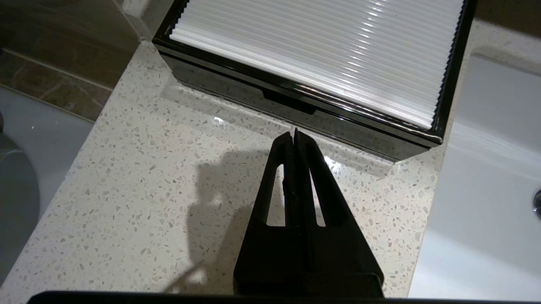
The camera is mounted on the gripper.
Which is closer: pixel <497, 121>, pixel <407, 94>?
Between pixel <497, 121> and pixel <407, 94>, the one that comes first in depth is pixel <407, 94>.
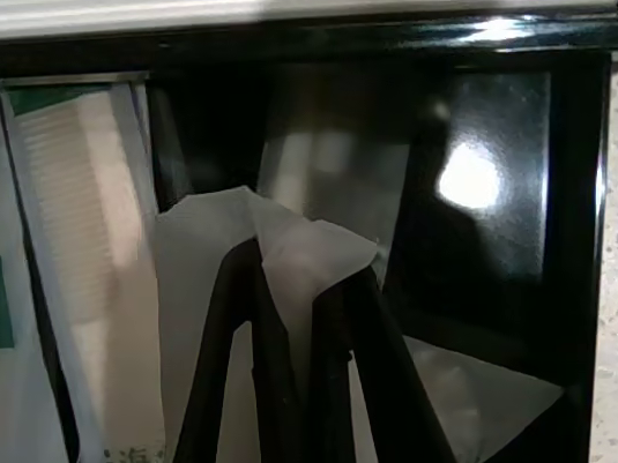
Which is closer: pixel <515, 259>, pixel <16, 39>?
Between pixel <515, 259> and pixel <16, 39>, the one that comes first in depth is pixel <16, 39>.
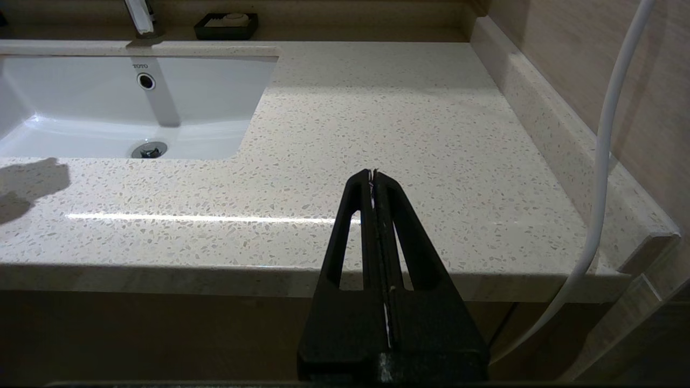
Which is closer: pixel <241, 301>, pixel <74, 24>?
Between pixel <241, 301> and pixel <74, 24>, the one that comes first in depth is pixel <241, 301>.
